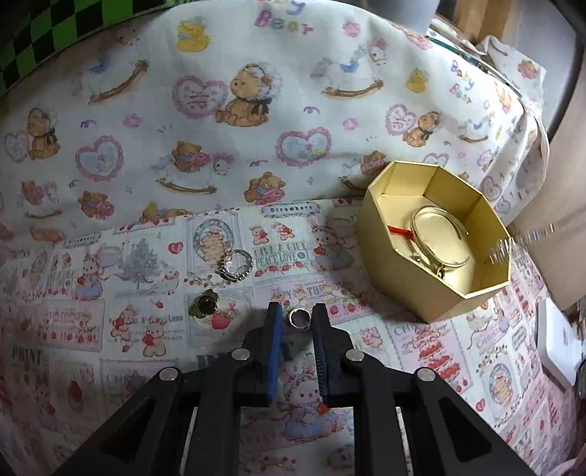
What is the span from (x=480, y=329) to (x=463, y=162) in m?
0.162

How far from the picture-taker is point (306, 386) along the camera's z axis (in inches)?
4.12

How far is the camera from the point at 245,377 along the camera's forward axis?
0.066m

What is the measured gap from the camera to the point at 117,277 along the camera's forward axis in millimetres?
125

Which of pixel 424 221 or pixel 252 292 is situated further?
pixel 424 221

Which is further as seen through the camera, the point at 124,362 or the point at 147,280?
the point at 147,280

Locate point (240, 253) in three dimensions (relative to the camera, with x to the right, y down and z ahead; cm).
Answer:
(-3.4, 1.0, 15.0)

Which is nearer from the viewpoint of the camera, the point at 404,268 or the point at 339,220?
the point at 404,268

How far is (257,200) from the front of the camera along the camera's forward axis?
17.4 centimetres

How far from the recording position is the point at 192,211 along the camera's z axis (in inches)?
6.40

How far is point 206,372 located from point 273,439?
6.0 cm

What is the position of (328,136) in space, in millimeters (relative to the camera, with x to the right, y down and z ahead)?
(23, -66, 142)

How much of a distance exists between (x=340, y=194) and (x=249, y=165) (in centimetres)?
8.1

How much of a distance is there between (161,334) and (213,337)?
31 mm

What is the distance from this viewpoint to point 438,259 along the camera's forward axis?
0.495 feet

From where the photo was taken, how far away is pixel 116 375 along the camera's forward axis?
0.290ft

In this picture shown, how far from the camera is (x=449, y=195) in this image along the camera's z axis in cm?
18.3

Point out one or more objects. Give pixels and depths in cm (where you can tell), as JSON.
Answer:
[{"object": "dark-stone ring", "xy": [205, 304]}, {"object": "red cord", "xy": [400, 231]}, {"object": "small silver ring", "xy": [300, 318]}, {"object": "octagonal gold box", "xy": [434, 242], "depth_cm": 16.9}, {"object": "printed cloth", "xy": [430, 350], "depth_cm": 12.1}, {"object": "beaded silver ring", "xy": [236, 264]}]
